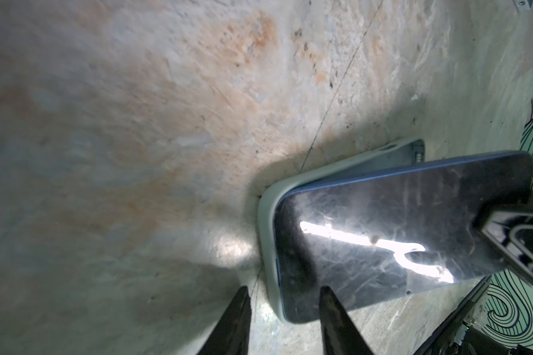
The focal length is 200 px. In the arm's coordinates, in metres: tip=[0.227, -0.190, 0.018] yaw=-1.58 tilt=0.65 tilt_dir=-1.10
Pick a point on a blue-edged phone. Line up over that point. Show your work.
Blue-edged phone: pixel (389, 213)
Spot straight below the gripper: (277, 292)
Gap right in the picture ≈ 0.054 m
Gap up in the picture ≈ 0.032 m
Picture right, in the arm's axes = (cos(yaw), sin(yaw)) = (cos(-1.58), sin(-1.58)) = (-0.009, -1.000)
Picture up, in the arm's axes = (-sin(yaw), cos(yaw)) = (1.000, -0.009)
Move = gap right × picture right + gap up × picture up = 0.054 × (-0.009, -1.000) + 0.032 × (1.000, -0.009) = (0.032, -0.054) m
Goal = tip + move = (0.227, -0.190) + (0.032, -0.054) = (0.259, -0.244) m
Length of the move = √(0.032² + (-0.054)²) = 0.063 m
Already lined up (within 0.02 m)? 0.063 ≥ 0.02, so no
